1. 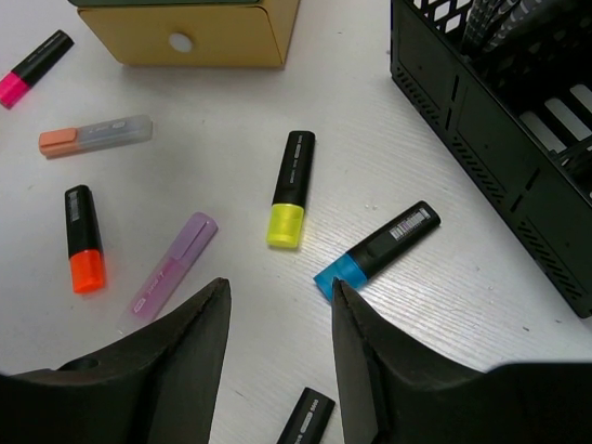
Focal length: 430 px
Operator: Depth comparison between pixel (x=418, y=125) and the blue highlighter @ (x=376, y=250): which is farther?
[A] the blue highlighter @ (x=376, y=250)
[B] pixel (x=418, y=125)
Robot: B
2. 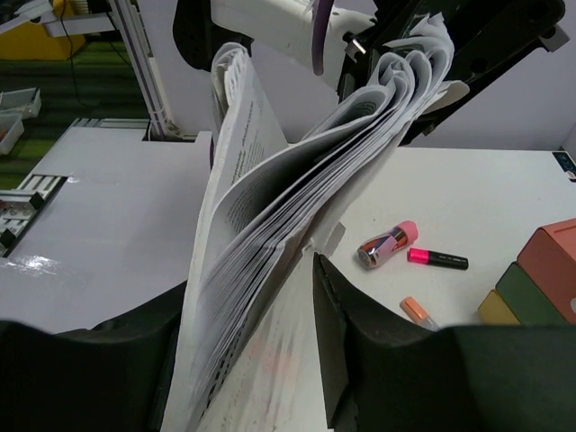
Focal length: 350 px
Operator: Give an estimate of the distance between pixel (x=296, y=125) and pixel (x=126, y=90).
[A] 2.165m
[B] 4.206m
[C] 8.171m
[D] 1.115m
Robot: A
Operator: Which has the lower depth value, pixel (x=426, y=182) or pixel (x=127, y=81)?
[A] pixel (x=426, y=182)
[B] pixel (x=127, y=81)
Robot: A
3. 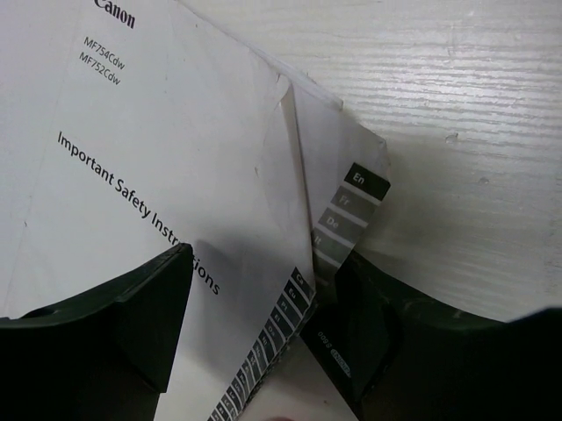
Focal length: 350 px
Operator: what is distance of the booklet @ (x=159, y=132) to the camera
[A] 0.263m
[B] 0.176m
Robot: B
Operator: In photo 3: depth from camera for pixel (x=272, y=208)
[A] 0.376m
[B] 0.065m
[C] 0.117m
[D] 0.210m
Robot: C
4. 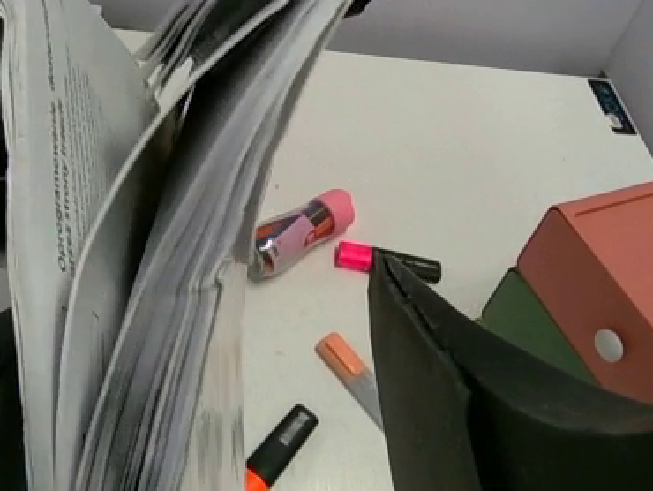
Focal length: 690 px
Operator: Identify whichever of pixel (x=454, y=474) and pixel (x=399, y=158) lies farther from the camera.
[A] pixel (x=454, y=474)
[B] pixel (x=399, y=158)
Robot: B
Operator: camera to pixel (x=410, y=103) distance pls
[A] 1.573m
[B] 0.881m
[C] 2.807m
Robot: B
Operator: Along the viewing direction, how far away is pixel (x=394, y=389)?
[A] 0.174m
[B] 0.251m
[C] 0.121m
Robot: C
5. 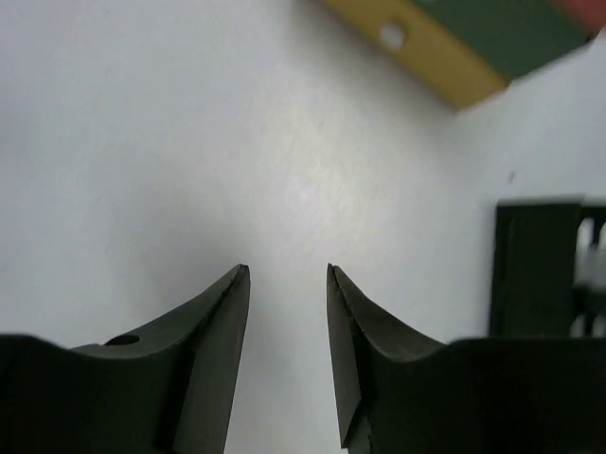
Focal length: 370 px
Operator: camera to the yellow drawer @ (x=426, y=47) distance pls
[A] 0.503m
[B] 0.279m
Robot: B
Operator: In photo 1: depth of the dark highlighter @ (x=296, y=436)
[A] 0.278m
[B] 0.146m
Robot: A
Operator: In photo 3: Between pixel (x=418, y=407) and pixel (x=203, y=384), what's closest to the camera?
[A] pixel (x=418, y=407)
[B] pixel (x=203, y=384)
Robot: A
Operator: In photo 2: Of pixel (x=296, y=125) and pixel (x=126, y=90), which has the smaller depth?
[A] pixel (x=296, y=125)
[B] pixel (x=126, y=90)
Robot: A
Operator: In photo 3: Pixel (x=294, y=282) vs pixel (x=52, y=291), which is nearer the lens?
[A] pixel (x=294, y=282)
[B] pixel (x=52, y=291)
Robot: A
